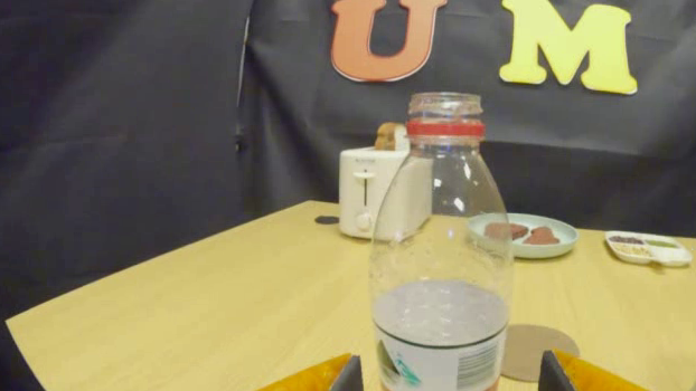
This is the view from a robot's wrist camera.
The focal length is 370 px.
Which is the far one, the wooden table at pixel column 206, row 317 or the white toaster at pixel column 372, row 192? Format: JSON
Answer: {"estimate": "white toaster"}
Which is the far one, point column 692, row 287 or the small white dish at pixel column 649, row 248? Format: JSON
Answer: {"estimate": "small white dish at pixel column 649, row 248"}
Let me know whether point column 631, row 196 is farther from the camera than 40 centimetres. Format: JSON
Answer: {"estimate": true}
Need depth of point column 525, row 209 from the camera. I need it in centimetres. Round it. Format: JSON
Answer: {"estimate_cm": 77}
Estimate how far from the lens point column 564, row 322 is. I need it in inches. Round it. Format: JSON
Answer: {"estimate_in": 13}
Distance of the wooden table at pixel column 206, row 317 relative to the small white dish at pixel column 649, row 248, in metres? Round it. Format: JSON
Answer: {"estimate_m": 0.67}
